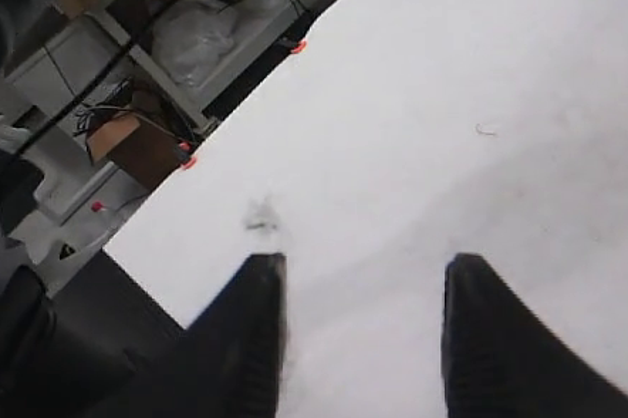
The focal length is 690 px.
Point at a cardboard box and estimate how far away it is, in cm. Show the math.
Position in the image: (127, 140)
Edge pixels: (123, 170), (148, 122)
Size in pixels = √((148 - 123)² + (170 - 122)²) = 54 px
Real size ≈ 19.5 cm
Distance from the camera = focal length × real size / size in pixels = 690 × 19.5 / 54 = 249.2 cm
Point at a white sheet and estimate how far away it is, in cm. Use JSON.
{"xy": [617, 26], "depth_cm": 53.3}
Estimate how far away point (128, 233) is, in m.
0.758
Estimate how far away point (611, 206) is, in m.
0.411
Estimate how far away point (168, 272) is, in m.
0.648
